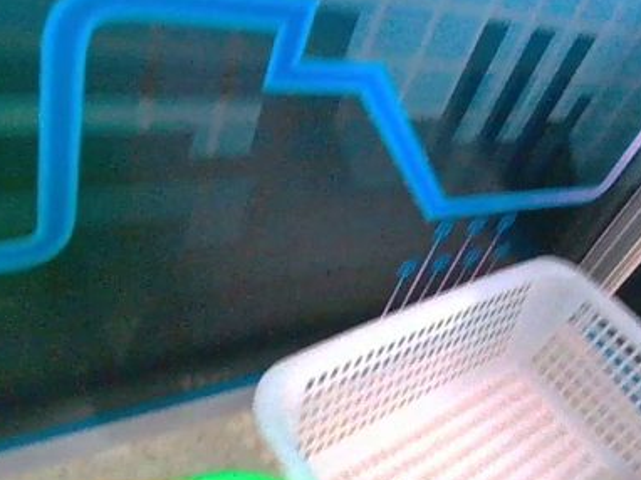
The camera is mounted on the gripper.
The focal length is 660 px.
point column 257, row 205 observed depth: 15.6 inches
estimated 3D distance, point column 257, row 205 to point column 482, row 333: 9.7 inches
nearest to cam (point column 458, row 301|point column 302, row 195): point column 302, row 195
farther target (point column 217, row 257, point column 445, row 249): point column 445, row 249
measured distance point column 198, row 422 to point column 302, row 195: 7.3 inches
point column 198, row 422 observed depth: 18.5 inches
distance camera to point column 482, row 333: 21.2 inches
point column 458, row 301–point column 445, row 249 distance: 2.5 inches
